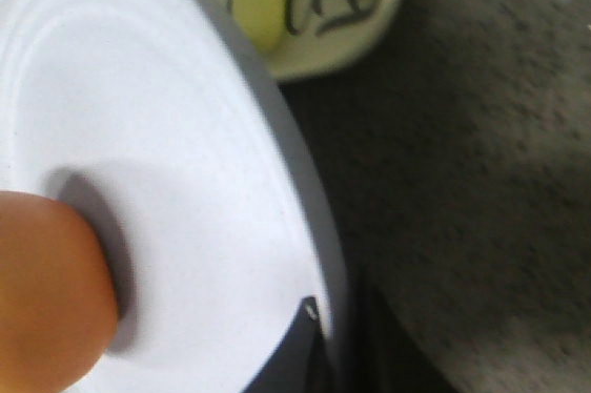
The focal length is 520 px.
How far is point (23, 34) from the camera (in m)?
0.19
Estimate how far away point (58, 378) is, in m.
0.17
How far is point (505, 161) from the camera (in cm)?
15.4
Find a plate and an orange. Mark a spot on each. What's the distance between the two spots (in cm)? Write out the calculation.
Plate: at (145, 118), depth: about 16.1 cm
Orange: at (57, 291), depth: about 16.6 cm
Difference across the image: about 6.2 cm
Depth difference = 16.6 - 16.1 = 0.5 cm
Straight-line distance = sqrt(difference across the image^2 + depth difference^2) = sqrt(6.2^2 + 0.5^2) = 6.2 cm
